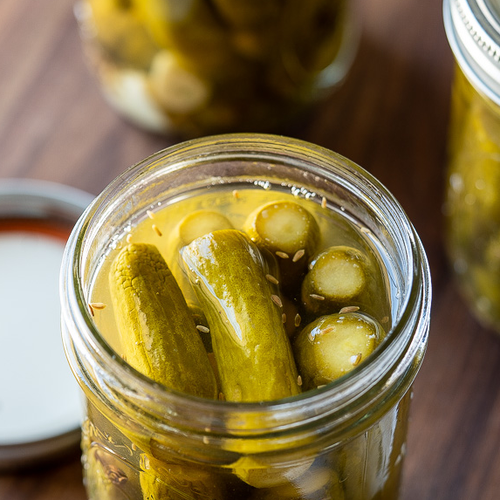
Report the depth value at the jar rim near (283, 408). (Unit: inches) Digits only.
12.3
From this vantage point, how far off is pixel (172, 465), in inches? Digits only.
13.1
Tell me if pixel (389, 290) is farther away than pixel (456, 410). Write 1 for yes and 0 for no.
0
